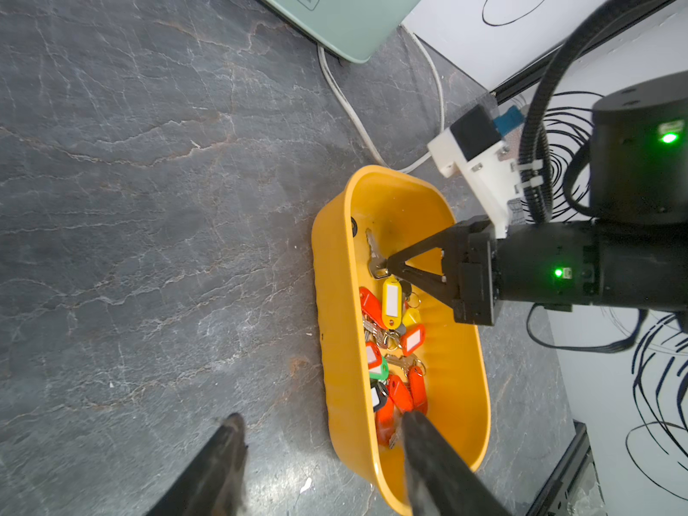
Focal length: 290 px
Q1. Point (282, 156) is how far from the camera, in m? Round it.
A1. 0.26 meters, roughly.

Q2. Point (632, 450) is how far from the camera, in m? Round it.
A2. 0.61 meters, roughly.

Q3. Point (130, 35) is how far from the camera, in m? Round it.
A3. 0.19 meters, roughly.

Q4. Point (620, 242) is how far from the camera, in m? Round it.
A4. 0.19 meters, roughly.

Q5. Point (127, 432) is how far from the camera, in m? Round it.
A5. 0.15 meters, roughly.

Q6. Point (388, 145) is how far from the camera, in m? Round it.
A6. 0.37 meters, roughly.

